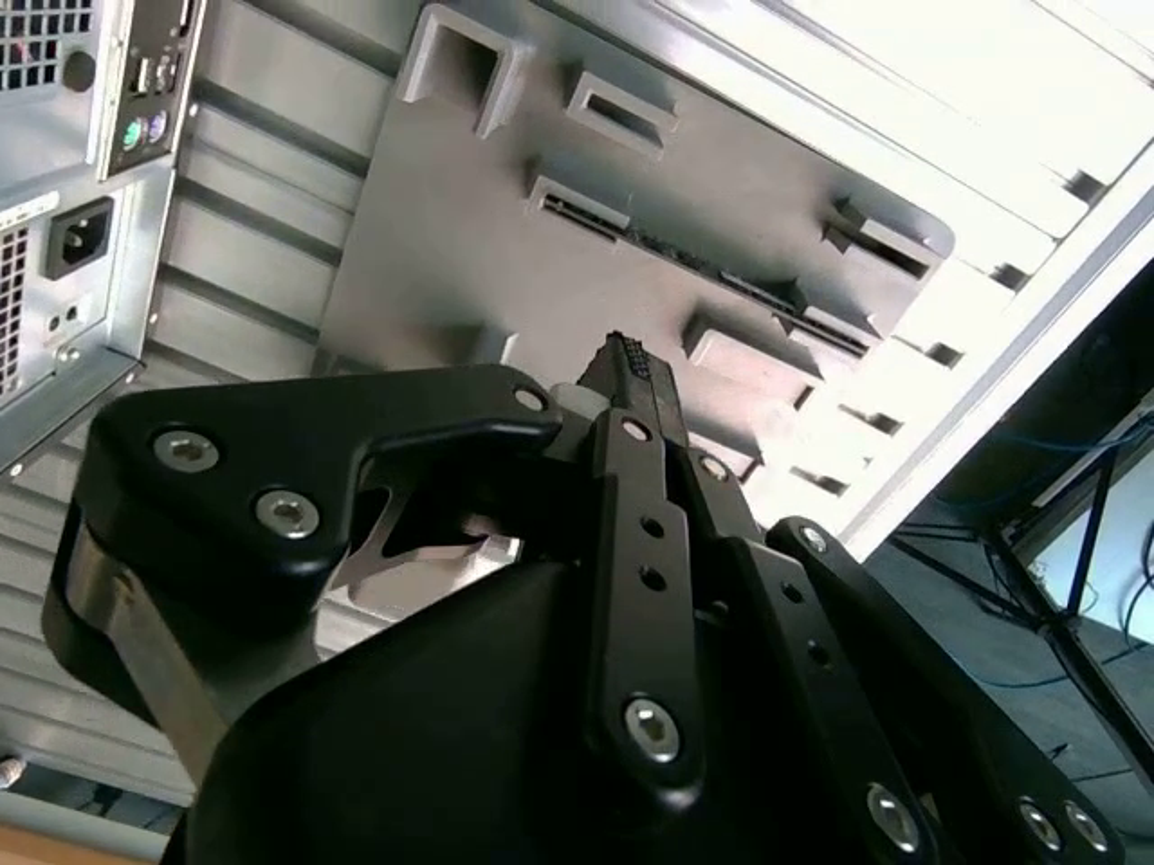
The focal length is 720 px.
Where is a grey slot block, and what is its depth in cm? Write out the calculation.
Position in the image: (603, 107)
Edge pixels: (574, 91), (664, 136)
Size in the image = √((664 − 574)² + (136 − 91)²) = 101 px
Physical size ≈ 3.4 cm
Distance = focal length × physical size ÷ size in the image = 720 × 3.4 ÷ 101 = 24.2 cm
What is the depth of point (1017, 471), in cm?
118.0
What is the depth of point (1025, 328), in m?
0.298
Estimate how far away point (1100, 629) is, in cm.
138.6
